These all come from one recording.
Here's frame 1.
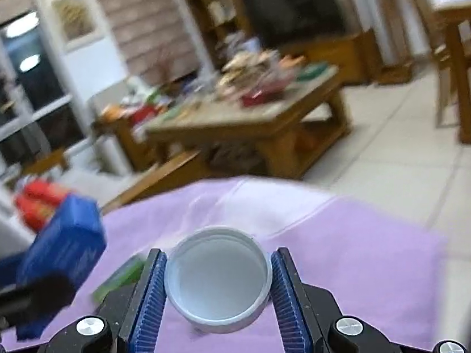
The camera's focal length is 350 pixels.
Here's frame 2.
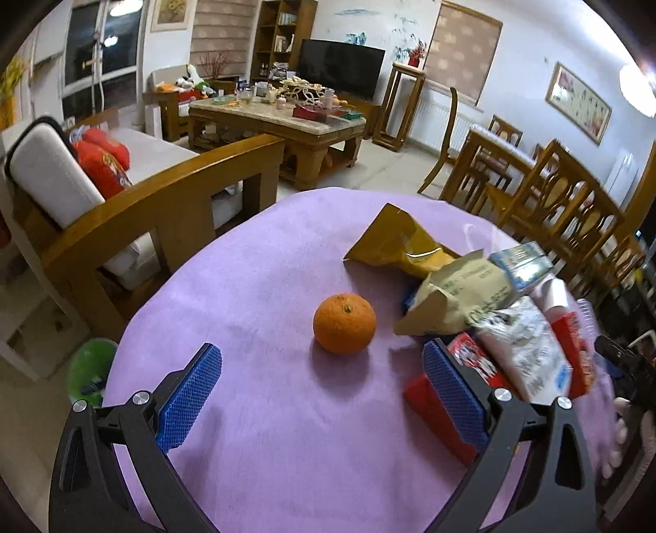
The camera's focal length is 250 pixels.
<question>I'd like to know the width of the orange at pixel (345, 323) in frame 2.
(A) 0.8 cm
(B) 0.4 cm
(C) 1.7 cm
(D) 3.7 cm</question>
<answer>(D)</answer>
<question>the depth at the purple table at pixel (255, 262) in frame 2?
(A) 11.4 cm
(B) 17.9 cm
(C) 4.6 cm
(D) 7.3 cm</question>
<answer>(B)</answer>
